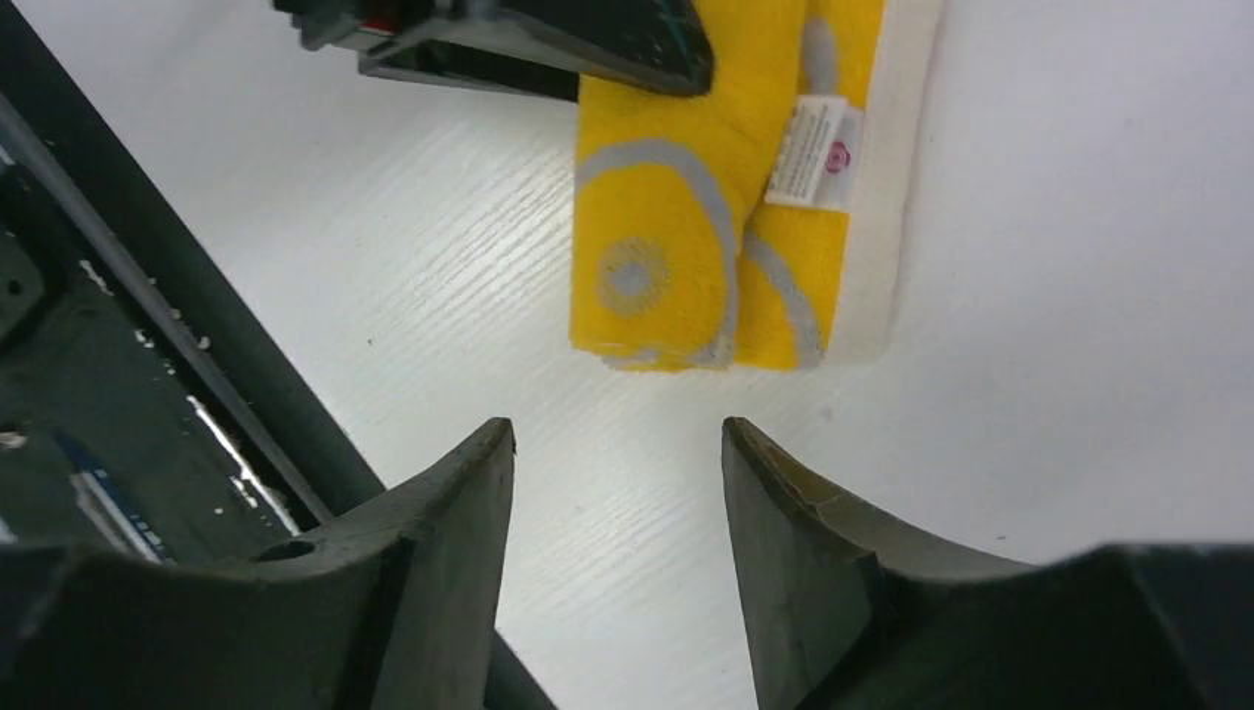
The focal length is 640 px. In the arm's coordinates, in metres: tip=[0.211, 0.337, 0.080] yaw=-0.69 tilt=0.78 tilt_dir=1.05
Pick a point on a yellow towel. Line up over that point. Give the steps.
Yellow towel: pixel (672, 154)
Going straight down, the gripper lands at: (655, 378)
Gap right in the image ≈ 0.009 m
Gap up in the image ≈ 0.067 m
Image right, in the arm's axes = (cos(yaw), sin(yaw)) = (cos(-0.69), sin(-0.69)) = (0.771, -0.637)
Image up, in the arm's axes = (-sin(yaw), cos(yaw)) = (0.637, 0.771)
Move = gap right × image right + gap up × image up = 0.009 × (0.771, -0.637) + 0.067 × (0.637, 0.771) = (0.050, 0.046) m
Goal = tip + move = (0.211, 0.337) + (0.050, 0.046) = (0.261, 0.383) m
Distance to move = √(0.050² + 0.046²) = 0.068 m
Lined up before the move (within 0.02 m)? 0.068 ≥ 0.02, so no
